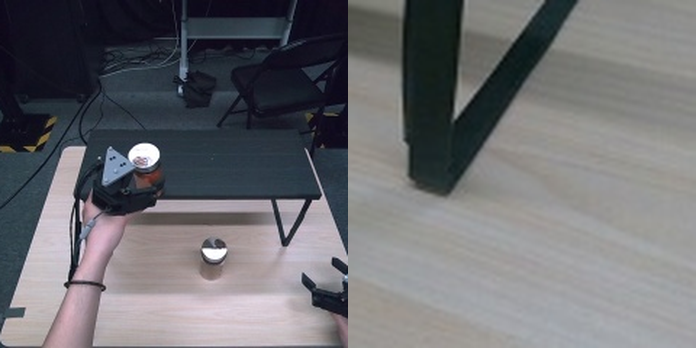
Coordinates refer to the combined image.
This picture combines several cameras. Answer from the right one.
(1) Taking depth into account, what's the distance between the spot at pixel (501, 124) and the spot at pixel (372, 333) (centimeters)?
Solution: 4.7 cm
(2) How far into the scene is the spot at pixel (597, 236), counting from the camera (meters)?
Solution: 0.092 m
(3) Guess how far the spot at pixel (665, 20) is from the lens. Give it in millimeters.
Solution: 151 mm
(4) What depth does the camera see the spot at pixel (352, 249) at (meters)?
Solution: 0.083 m
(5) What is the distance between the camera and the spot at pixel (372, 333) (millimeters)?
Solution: 73 mm
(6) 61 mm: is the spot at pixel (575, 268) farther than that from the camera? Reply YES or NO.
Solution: YES
